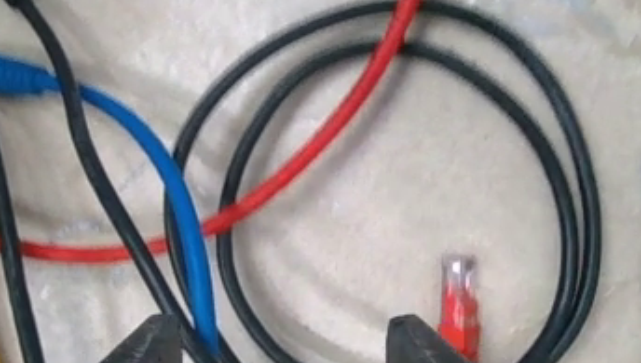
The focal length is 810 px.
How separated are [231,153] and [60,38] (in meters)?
0.073

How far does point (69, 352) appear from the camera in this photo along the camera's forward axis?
0.282 m

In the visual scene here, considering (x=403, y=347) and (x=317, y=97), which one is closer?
(x=403, y=347)

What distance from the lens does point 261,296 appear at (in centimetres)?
26.9

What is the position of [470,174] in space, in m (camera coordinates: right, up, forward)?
(0.047, 0.002, 0.257)

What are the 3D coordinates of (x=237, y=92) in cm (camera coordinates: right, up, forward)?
(-2.8, 2.9, 27.0)

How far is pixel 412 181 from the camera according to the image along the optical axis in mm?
260

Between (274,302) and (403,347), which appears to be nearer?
(403,347)

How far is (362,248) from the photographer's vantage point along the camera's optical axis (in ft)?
0.865

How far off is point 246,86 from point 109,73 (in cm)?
4.9

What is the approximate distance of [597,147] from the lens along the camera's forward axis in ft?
0.822

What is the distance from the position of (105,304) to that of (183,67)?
86 millimetres

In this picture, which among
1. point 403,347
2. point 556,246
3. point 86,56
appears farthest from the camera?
point 86,56

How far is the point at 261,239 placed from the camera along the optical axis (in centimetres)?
26.9

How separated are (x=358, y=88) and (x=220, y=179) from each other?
0.186 ft

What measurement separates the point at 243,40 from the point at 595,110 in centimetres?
11.3

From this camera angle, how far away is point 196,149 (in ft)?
0.895

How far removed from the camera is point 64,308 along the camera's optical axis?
28.2 centimetres

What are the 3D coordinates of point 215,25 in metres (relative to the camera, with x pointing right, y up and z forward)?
(-0.035, 0.051, 0.271)

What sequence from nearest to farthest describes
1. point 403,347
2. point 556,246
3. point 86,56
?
point 403,347 → point 556,246 → point 86,56

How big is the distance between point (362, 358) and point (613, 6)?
0.134 meters

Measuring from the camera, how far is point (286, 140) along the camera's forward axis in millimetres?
268
